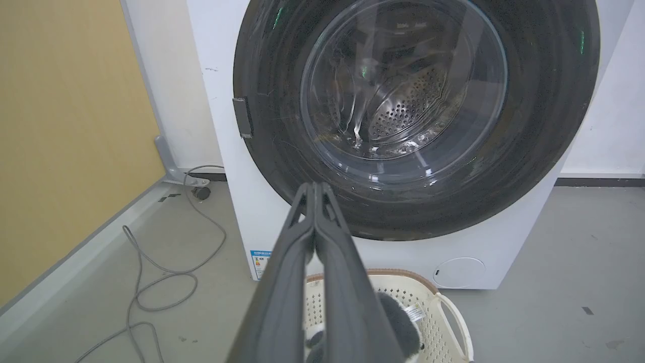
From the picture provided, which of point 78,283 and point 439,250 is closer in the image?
point 439,250

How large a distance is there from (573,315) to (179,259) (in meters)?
1.076

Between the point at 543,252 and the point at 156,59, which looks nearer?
the point at 543,252

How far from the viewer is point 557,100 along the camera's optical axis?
0.321m

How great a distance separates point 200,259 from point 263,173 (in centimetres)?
50.6

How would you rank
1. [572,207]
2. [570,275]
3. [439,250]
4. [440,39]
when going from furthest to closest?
[572,207], [570,275], [439,250], [440,39]

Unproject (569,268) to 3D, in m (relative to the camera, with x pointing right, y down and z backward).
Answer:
(0.708, 0.264, -0.662)

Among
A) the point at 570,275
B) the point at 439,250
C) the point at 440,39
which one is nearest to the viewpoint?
the point at 440,39

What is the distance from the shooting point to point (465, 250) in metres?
0.532

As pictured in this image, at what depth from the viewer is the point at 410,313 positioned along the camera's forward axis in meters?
0.467

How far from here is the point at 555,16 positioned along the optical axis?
27.9 centimetres

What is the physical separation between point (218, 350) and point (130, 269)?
0.433m

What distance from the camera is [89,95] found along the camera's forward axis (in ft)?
2.383

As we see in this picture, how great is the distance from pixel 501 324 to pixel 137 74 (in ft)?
4.465

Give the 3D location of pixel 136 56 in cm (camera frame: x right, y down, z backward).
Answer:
(-68.0, -44.1, -88.0)

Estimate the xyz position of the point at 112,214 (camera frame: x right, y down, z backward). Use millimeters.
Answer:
(-725, 133, -834)

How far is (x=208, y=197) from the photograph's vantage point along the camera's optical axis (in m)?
1.072

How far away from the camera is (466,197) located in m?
0.421

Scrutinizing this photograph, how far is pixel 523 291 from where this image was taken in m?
0.616

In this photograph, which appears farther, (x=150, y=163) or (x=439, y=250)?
(x=150, y=163)

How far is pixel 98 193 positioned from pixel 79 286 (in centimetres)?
28.4

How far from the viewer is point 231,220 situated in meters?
0.922

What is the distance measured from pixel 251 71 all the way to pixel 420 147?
321 mm
